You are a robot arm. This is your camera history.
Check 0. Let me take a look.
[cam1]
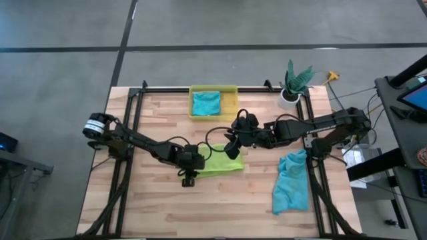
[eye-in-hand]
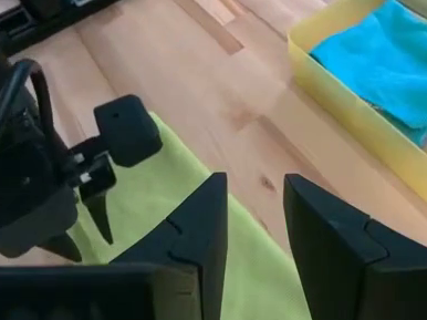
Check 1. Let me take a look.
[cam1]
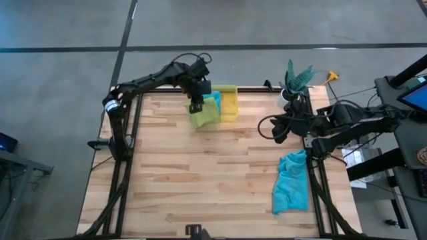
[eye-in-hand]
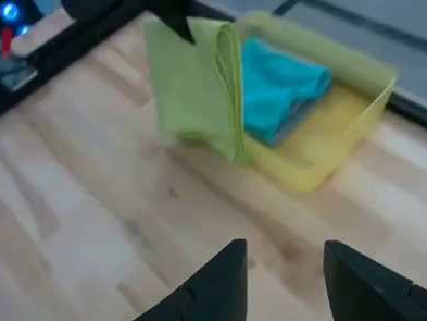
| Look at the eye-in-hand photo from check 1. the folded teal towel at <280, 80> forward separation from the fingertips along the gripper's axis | 0.427 m. |
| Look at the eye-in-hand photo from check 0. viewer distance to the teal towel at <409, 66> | 0.379 m. |
